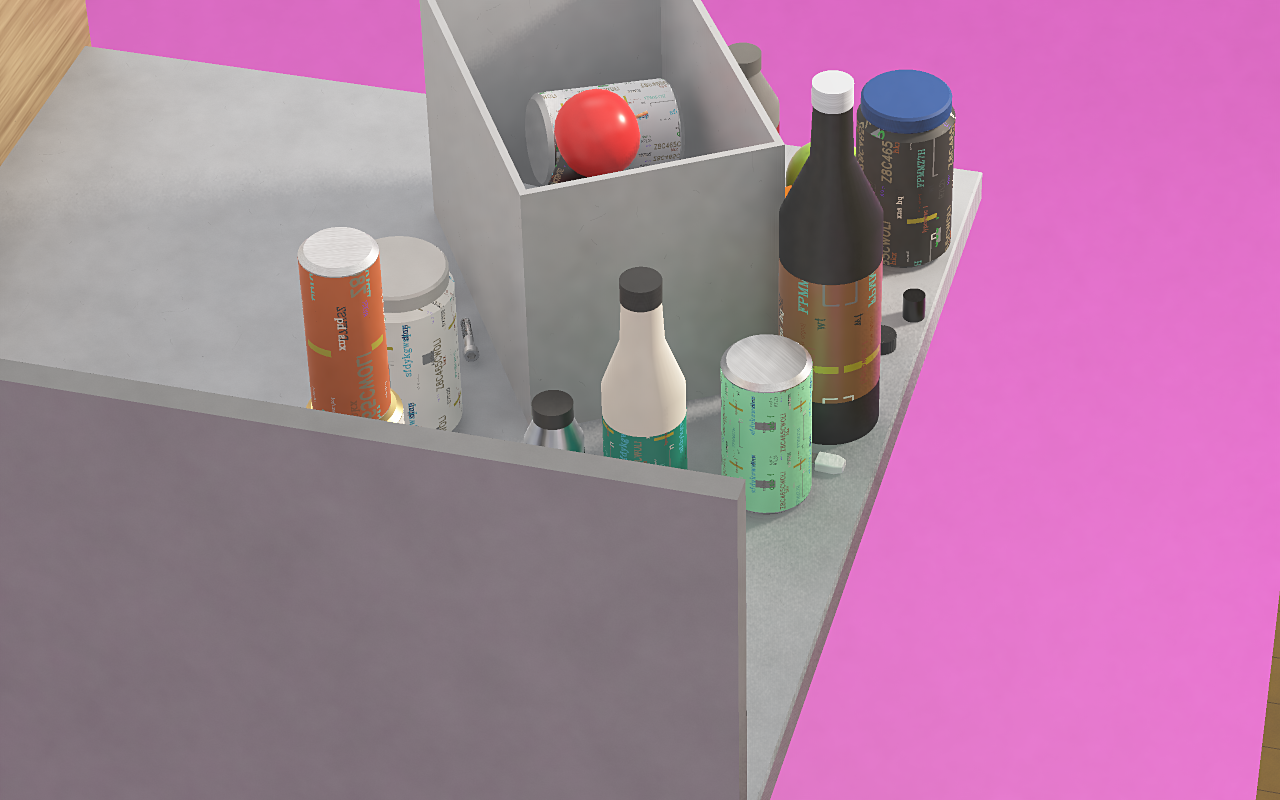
The distance between the lens and the jar at (909, 162) is 9.5 ft.
Measured in 3D, the distance from the bolt at (468, 341) to the jar at (909, 162) is 1.2 ft.
The distance of the point at (872, 123) from the cap at (914, 305) is about 0.5 ft.
